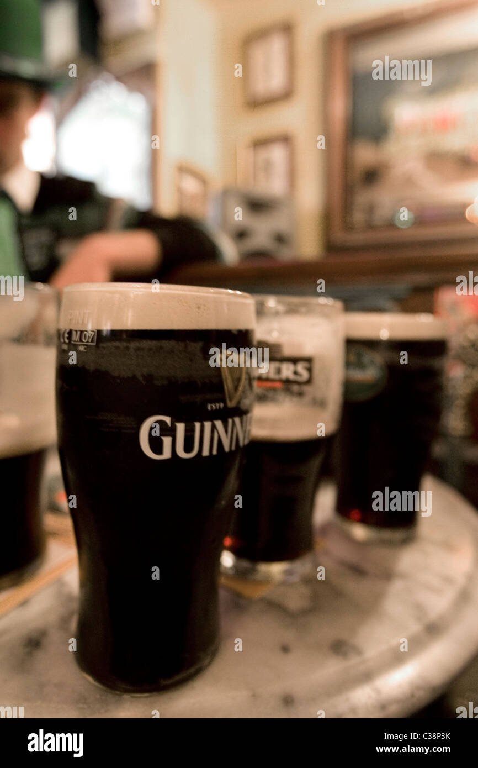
1. Which is farther out, the pint glass of guinness at (x=149, y=471) or the blurred beer glass at (x=287, y=436)?
the blurred beer glass
2. depth of the dark jacket at (x=98, y=214)
No need to be exact. Write numbers in words.
one hundred twenty-eight centimetres
3. What's the spatial distance between the dark jacket at (x=98, y=214) and the pint glass of guinness at (x=149, y=471)? No need to be exact. Write numbers in words.
one hundred nine centimetres
4. Could you tell me how far apart the spot at pixel (x=325, y=647) and the blurred beer glass at (x=287, y=436) really are? No need to be exact. Write numbers in words.
eleven centimetres
5. How much depth separates the spot at pixel (x=325, y=647) from the spot at pixel (x=280, y=26)? No need to be exact. Write numbers in words.
one hundred forty-six centimetres
6. depth from camera for the spot at pixel (x=313, y=73)
No need to be exact. Write numbers in words.
one hundred seventy-one centimetres
